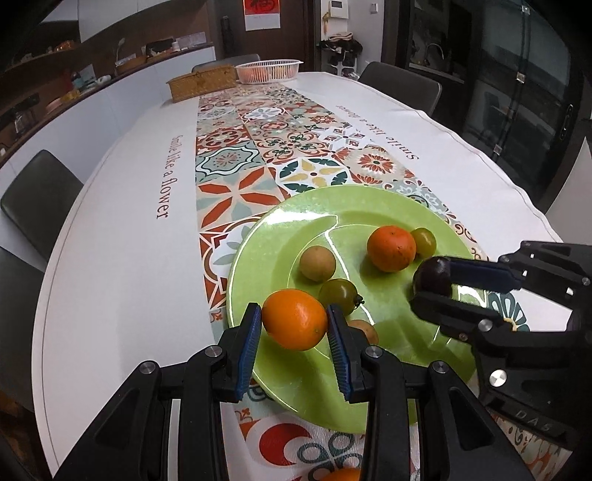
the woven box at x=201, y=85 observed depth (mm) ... 620
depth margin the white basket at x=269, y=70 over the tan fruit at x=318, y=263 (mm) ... 481
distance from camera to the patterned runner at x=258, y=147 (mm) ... 326
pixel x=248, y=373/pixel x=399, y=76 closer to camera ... pixel x=248, y=373
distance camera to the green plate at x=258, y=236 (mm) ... 187
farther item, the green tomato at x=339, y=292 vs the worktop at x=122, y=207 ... worktop
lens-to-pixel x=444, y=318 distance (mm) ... 91
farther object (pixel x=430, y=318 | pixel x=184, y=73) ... pixel x=184, y=73
